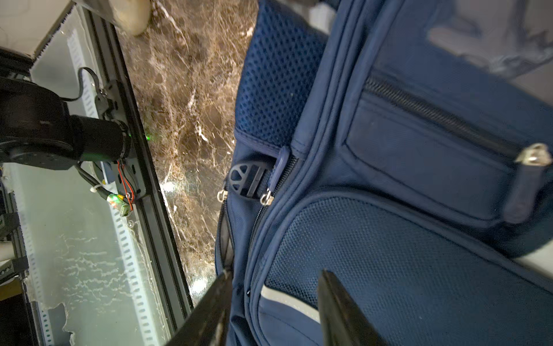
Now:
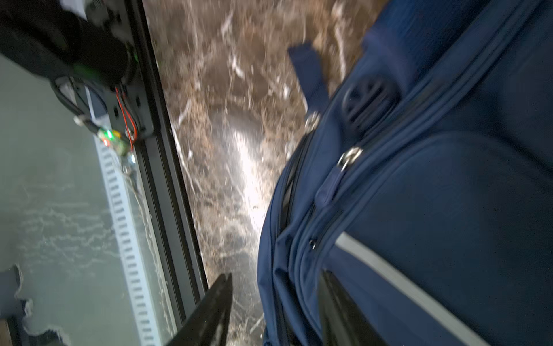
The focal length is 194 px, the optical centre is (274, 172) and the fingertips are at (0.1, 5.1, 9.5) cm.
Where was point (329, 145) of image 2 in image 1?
[239, 212]
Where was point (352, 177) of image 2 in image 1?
[260, 237]
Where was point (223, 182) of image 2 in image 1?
[201, 231]
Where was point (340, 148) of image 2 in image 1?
[249, 212]
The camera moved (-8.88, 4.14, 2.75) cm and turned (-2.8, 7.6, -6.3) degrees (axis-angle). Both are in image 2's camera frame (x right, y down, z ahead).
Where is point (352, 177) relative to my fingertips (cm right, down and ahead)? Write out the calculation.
Same point in image 1: (260, 237)
Lens distortion: small
Corrected for the turn = (260, 237) rotated by (2.8, -7.6, 6.3) degrees = (228, 225)
Shift in x = 228 - 352 = -124 px
Pixels from centre = 228 - 274 = -46 px
Depth = (focal length × move right - pixels from centre × move ahead) / shift = (194 × (-8.88) - (-46) × 2.75) / (-124) = (-1722.72 - (-126.5)) / (-124) = -1596.22 / (-124) = 12.9 cm
Right of the camera = (x - centre x) × depth / focal length = (352 - 274) × 12.9 / 194 = 5.2 cm
Down from the camera = (y - centre y) × depth / focal length = (177 - 172) × 12.9 / 194 = 0.3 cm
From the fingertips = (right, down, depth) - fingertips = (5.2, 0.3, 12.9) - (0.1, 5.1, 9.5) = (5.1, -4.8, 3.4) cm
Between the fingers? no
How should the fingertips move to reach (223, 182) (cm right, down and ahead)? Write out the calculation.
Same point in image 1: (201, 231)
Lens distortion: small
Corrected for the turn = (201, 231) rotated by (2.8, -7.6, 6.3) degrees = (165, 214)
Shift in x = 165 - 223 = -58 px
Pixels from centre = 165 - 274 = -109 px
Depth = (focal length × move right - pixels from centre × move ahead) / shift = (194 × (-8.88) - (-109) × 2.75) / (-58) = (-1722.72 - (-299.75)) / (-58) = -1422.97 / (-58) = 24.5 cm
Right of the camera ≈ -6.4 cm
Down from the camera ≈ 1.1 cm
From the fingertips = (right, down, depth) - fingertips = (-6.4, 1.1, 24.5) - (0.1, 5.1, 9.5) = (-6.5, -4.0, 15.0) cm
Between the fingers? no
